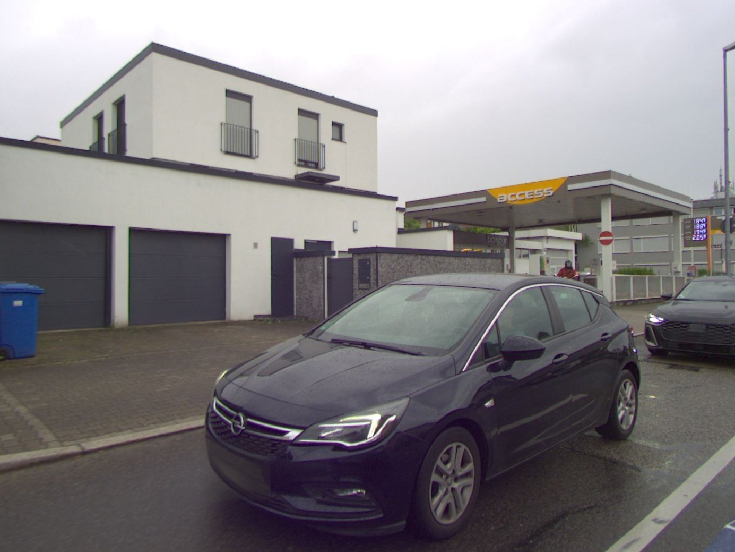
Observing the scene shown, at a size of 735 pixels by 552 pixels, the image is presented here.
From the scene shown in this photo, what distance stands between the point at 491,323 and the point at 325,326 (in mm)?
1402

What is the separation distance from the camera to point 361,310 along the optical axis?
462 cm

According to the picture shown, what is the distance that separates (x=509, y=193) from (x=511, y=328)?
2135 centimetres

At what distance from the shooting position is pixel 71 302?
10.3 m

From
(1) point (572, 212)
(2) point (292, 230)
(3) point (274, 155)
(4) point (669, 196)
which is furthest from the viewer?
(1) point (572, 212)

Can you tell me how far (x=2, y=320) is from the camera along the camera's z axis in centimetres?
717

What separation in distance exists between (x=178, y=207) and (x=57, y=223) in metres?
2.60

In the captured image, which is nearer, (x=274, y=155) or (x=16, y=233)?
(x=16, y=233)

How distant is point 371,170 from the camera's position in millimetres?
23578

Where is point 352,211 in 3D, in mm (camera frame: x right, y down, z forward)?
(-486, -1864, 15811)

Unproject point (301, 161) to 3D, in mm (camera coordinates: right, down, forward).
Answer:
(-2678, -4406, 20864)

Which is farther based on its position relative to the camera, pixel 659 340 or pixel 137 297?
pixel 137 297

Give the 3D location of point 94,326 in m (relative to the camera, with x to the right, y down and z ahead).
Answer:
(-5.75, 1.03, 10.64)

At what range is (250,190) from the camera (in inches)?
522

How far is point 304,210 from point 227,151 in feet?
18.5

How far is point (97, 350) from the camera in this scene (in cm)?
802

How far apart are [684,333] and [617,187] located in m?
14.0

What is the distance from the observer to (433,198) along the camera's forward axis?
27.7m

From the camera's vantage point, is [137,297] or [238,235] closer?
[137,297]

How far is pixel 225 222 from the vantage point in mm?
12743

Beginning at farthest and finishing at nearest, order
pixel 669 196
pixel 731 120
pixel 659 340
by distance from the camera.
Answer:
pixel 669 196, pixel 731 120, pixel 659 340

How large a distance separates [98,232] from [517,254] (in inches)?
1346

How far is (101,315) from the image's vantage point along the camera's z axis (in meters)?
10.8
